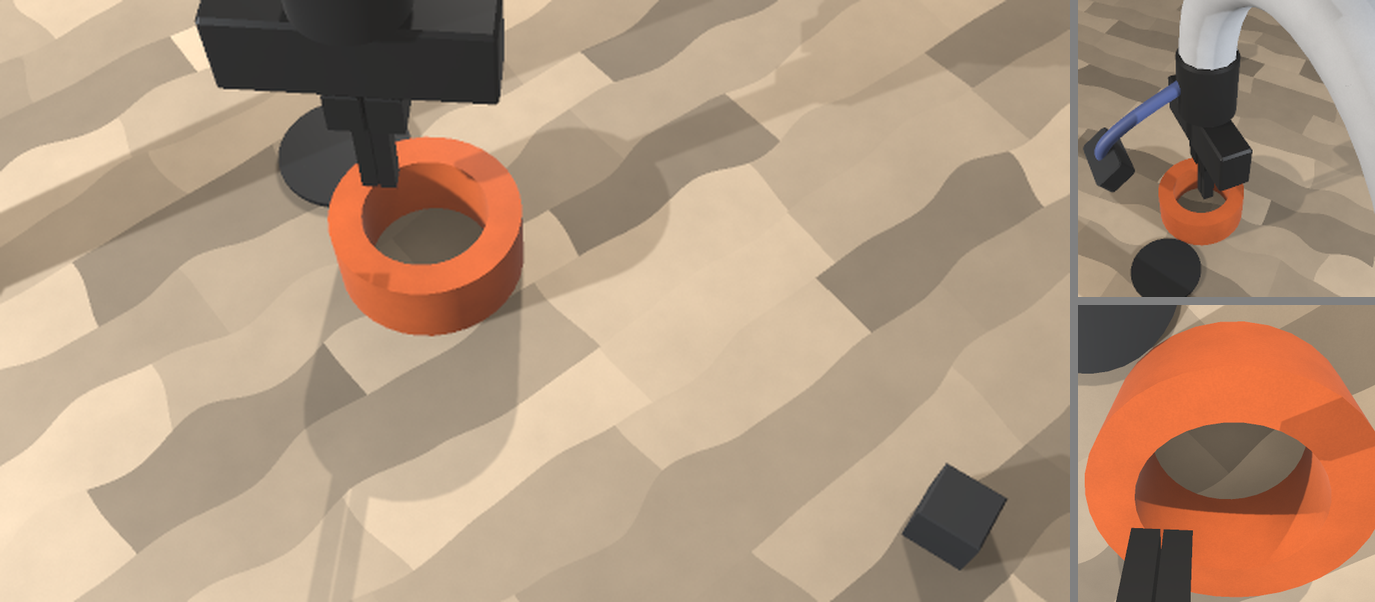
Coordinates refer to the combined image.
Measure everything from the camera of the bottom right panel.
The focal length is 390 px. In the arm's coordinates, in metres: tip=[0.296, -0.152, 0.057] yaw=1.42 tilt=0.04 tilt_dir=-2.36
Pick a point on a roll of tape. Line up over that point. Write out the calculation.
Roll of tape: pixel (1266, 523)
Spot straight below the gripper: (1180, 430)
Gap right in the picture ≈ 0.044 m
Gap up in the picture ≈ -0.037 m
Picture right, in the arm's axes = (cos(yaw), sin(yaw)) = (cos(1.42), sin(1.42)) = (0.150, 0.989)
Picture up, in the arm's axes = (-sin(yaw), cos(yaw)) = (-0.989, 0.150)
Move = gap right · picture right + gap up · picture up = 0.044 · (0.150, 0.989) + (-0.037) · (-0.989, 0.150) = (0.043, 0.038) m
Target = tip + move = (0.296, -0.152) + (0.043, 0.038) = (0.339, -0.114) m
Length of the move = √(0.043² + 0.038²) = 0.057 m
Lined up already (within 0.02 m)? 0.057 ≥ 0.02, so no
